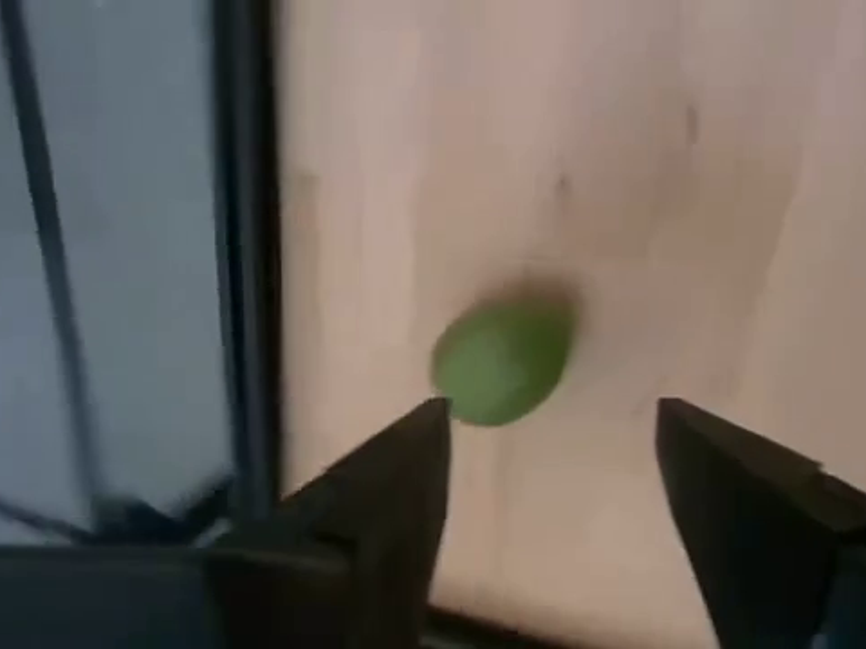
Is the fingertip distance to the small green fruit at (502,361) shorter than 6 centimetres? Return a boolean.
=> False
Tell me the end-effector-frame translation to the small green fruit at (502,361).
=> 1.3 centimetres left, 2.7 centimetres down, 9.7 centimetres forward
